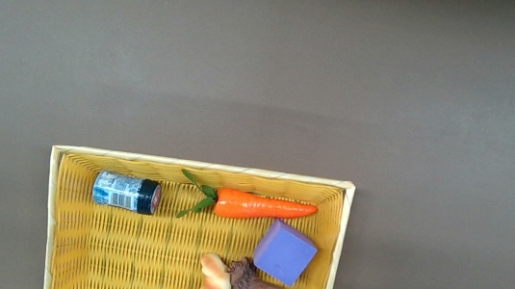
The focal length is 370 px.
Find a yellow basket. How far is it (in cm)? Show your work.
Location: (70, 286)
Endpoints: (47, 250), (333, 286)
Apparent size = √((333 − 47)² + (286 − 250)²) = 288 px
Actual size ≈ 38.3 cm
Depth = focal length × actual size / apparent size = 370 × 38.3 / 288 = 49.2 cm
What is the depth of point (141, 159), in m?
0.466
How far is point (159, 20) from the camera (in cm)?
51.0
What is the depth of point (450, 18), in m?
0.506
